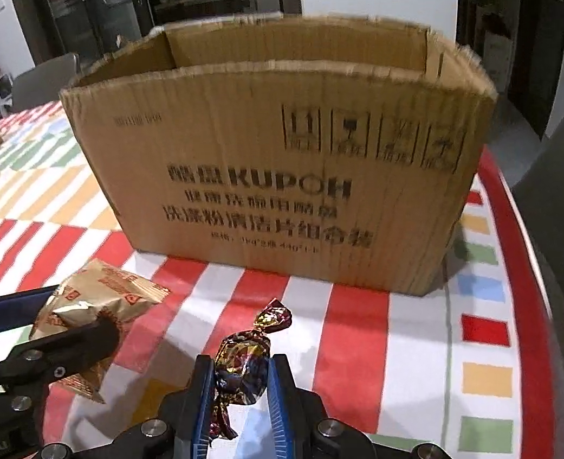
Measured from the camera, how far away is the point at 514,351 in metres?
0.179

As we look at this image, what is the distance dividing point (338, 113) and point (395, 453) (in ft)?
0.410

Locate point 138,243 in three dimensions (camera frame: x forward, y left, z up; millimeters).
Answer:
(251, 114, -9)

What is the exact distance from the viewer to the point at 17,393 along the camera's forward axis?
0.071 meters

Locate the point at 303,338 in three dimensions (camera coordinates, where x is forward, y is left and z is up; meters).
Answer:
(0.201, -0.014, -0.067)

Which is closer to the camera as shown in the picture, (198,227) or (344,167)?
(344,167)

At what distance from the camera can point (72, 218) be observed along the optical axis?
1.009 ft

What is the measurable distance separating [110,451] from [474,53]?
12.290 ft

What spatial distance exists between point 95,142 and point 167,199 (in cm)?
6.0

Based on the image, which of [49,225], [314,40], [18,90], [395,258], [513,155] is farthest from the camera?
[513,155]

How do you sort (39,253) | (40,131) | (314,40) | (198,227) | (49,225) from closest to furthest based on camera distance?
1. (198,227)
2. (314,40)
3. (39,253)
4. (49,225)
5. (40,131)

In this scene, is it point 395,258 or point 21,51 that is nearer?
point 395,258

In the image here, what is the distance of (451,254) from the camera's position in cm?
24.4

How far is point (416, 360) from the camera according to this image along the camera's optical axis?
18.4cm

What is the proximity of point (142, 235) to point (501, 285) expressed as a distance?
283 mm

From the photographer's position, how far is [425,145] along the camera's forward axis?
0.136 metres

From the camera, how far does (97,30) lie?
4.486 feet

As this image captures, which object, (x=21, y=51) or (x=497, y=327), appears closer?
(x=497, y=327)

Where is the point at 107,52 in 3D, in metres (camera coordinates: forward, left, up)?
(1.479, 0.912, 1.021)

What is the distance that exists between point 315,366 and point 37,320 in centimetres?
15.7

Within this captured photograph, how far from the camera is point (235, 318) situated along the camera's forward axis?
0.698 feet

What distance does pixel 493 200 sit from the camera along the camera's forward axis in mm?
291

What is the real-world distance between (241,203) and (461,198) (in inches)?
4.75
